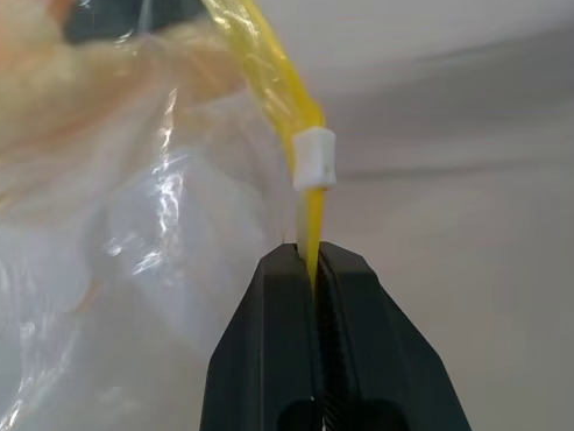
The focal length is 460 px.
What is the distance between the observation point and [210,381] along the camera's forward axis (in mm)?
63

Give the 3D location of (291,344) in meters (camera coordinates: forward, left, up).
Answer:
(0.065, -0.001, -0.018)

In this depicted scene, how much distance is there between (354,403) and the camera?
0.060 meters

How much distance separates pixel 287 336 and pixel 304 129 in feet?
0.121

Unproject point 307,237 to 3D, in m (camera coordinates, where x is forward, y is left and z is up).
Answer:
(0.084, -0.004, -0.004)

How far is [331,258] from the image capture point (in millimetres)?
82

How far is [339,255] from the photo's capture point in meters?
0.083

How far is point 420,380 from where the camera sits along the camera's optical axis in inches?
2.48

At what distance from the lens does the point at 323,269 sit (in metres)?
0.080

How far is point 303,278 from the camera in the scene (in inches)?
3.03

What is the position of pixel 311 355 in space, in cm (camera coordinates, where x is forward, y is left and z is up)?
(6.4, -0.3, -2.0)

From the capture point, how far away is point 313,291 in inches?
3.26

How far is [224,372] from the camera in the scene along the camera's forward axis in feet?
0.208
